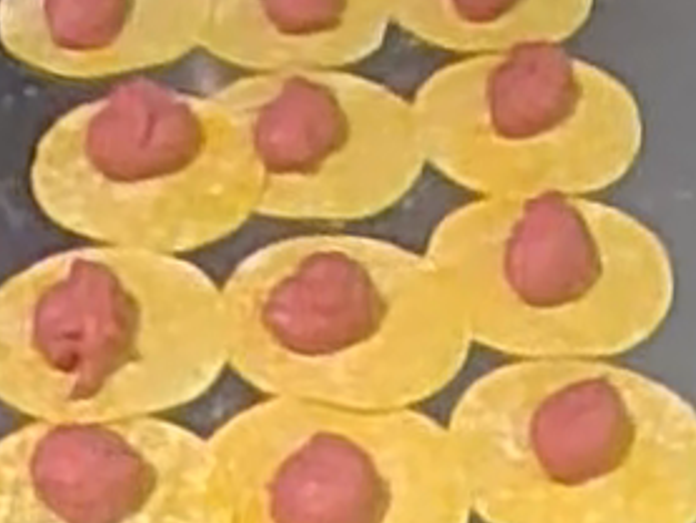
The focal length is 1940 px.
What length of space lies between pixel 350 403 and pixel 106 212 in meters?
0.128

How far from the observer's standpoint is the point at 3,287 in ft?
2.283

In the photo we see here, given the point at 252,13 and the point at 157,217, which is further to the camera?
the point at 252,13

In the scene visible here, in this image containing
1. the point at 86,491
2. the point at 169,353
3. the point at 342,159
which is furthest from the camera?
the point at 342,159

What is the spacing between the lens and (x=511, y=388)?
2.185 ft

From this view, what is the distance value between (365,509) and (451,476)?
0.037 meters

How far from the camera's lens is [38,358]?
67.0 cm

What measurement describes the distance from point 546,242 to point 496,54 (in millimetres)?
107

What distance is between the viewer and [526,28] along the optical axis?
2.618ft

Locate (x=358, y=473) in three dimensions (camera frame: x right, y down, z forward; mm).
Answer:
(3, 68, 621)

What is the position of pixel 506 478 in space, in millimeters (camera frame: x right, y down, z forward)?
(52, 72, 642)

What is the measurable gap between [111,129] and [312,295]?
0.123 metres

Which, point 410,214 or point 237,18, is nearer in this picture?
point 410,214

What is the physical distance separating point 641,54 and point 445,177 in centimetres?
13.3

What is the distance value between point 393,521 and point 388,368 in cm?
6.6

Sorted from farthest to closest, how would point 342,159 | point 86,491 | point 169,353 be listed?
point 342,159 > point 169,353 > point 86,491

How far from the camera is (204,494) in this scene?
24.87 inches

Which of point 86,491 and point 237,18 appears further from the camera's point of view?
point 237,18

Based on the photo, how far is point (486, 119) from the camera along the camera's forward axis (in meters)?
0.765

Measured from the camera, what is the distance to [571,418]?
65.0cm

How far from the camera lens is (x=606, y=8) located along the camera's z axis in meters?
0.843

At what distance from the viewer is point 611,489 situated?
0.641 m

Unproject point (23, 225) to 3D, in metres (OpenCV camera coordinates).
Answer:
(-0.122, -0.014, 0.727)
